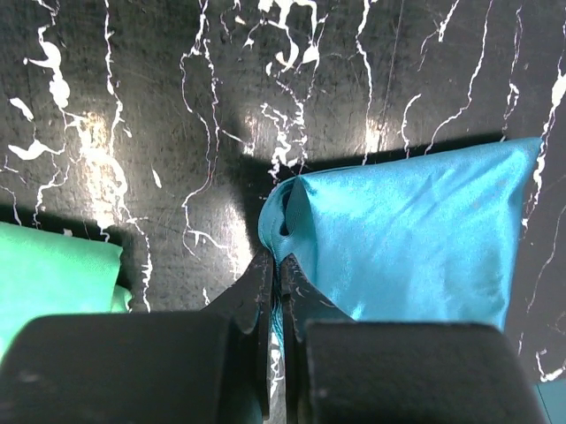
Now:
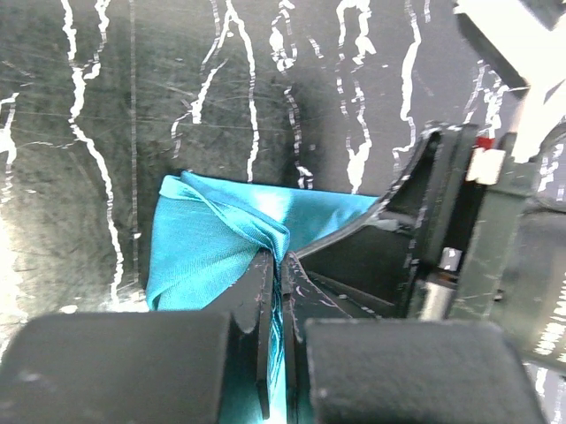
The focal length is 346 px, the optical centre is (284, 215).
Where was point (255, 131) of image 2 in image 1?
[483, 49]
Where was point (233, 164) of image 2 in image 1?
[459, 79]
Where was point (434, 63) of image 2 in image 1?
out of view
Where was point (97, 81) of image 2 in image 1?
[378, 4]
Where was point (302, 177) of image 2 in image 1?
[511, 94]
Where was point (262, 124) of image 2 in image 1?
[489, 43]
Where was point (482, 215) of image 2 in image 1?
out of view
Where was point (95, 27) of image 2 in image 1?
out of view
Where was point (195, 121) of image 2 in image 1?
[439, 39]
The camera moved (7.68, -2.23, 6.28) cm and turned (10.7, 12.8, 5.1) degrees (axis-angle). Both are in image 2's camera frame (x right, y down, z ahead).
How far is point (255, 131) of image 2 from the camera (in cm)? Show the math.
In image 1: (483, 49)
Lens distortion: small
Corrected for the turn = (483, 49) rotated by (-10.7, -12.8, -5.1) degrees = (371, 122)
Shift in x = 371 − 255 = 116 px
Pixels from centre = 371 − 284 = 87 px
Depth = (focal length × move right − pixels from centre × move ahead) ÷ shift = (346 × 7.68 − 87 × 6.28) ÷ 116 = (2657.28 − 546.36) ÷ 116 = 2110.92 ÷ 116 = 18.2 cm
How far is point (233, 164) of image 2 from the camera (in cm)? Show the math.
In image 1: (459, 79)
Lens distortion: small
Corrected for the turn = (459, 79) rotated by (-10.7, -12.8, -5.1) degrees = (356, 147)
Shift in x = 356 − 233 = 123 px
Pixels from centre = 356 − 284 = 72 px
Depth = (focal length × move right − pixels from centre × move ahead) ÷ shift = (346 × 7.68 − 72 × 6.28) ÷ 123 = (2657.28 − 452.16) ÷ 123 = 2205.12 ÷ 123 = 17.9 cm
